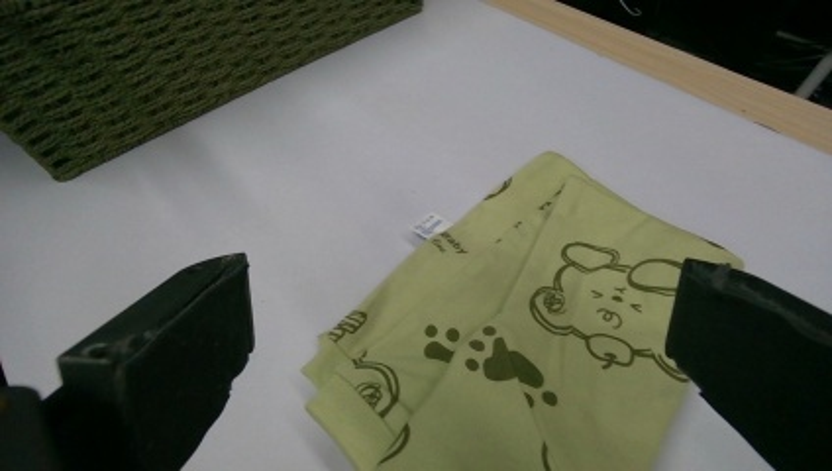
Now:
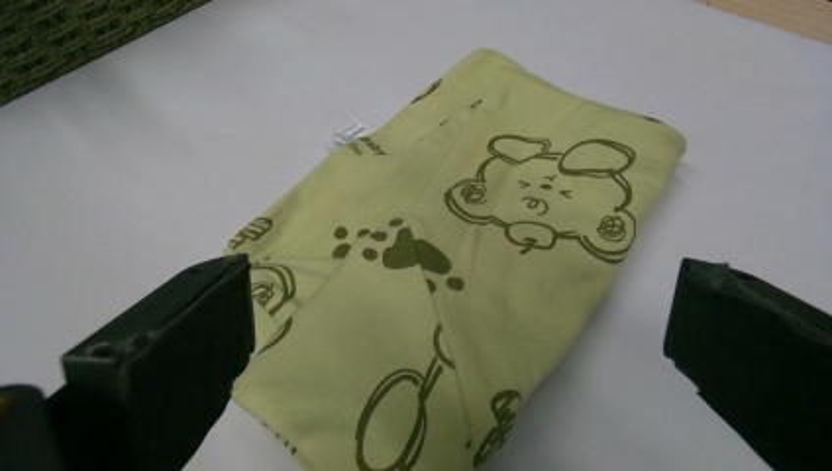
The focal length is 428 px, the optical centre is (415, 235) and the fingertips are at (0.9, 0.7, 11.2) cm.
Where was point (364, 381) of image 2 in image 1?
out of view
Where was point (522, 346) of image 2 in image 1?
[614, 465]
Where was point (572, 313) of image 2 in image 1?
[652, 431]
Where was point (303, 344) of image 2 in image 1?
[423, 455]
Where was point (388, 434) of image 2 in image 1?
out of view
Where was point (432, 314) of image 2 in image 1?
[535, 431]
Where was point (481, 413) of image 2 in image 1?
out of view
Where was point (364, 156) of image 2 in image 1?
[446, 253]
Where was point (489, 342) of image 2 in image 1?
[587, 461]
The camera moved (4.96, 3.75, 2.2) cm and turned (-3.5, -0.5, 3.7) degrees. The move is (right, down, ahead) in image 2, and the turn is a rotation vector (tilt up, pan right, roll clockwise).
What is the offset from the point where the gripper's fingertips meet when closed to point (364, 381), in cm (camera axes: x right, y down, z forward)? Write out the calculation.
Match in image 1: out of view, so can't triangulate
Estimated depth ≈ 13.5 cm
Right of the camera = (x - centre x) * depth / focal length = (364 - 415) * 13.5 / 428 = -1.6 cm
Down from the camera = (y - centre y) * depth / focal length = (381 - 235) * 13.5 / 428 = 4.6 cm
From the fingertips = (right, down, depth) - fingertips = (-1.6, 4.6, 13.5) - (0.9, 0.7, 11.2) = (-2.5, 3.9, 2.3) cm
Would closing now pinch that exact spot? no
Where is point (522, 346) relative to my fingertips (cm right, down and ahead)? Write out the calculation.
Match in image 1: (614, 465)
Lens distortion: small
With the camera's turn undone = (614, 465) rotated by (3.5, 0.5, -3.7) degrees = (626, 420)
Shift in x = 626 - 522 = 104 px
Pixels from centre = 626 - 415 = 211 px
Depth = (focal length * move right - pixels from centre * move ahead) / shift = (428 * 4.96 - 211 * 2.2) / 104 = (2122.88 - 464.2) / 104 = 1658.68 / 104 = 15.9 cm
Right of the camera = (x - centre x) * depth / focal length = (522 - 415) * 15.9 / 428 = 4.0 cm
Down from the camera = (y - centre y) * depth / focal length = (346 - 235) * 15.9 / 428 = 4.1 cm
From the fingertips = (right, down, depth) - fingertips = (4.0, 4.1, 15.9) - (0.9, 0.7, 11.2) = (3.1, 3.4, 4.7) cm
Would closing now pinch that exact spot? no
